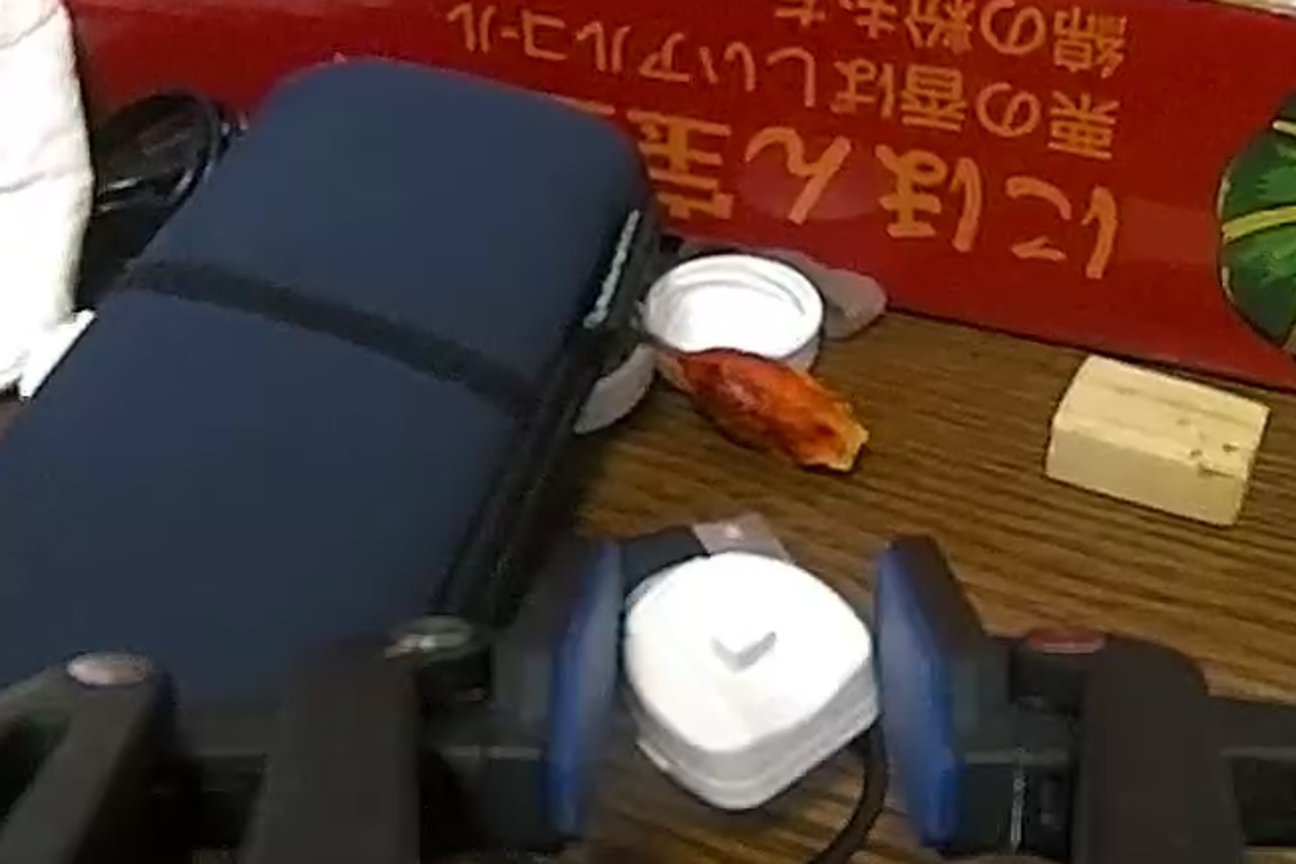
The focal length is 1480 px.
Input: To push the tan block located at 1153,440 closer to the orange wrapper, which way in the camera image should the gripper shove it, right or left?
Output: left
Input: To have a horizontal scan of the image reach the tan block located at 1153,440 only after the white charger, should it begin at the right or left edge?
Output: left
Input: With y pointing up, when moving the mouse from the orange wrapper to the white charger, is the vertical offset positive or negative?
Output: negative
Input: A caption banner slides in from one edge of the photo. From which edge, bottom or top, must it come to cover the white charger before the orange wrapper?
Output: bottom
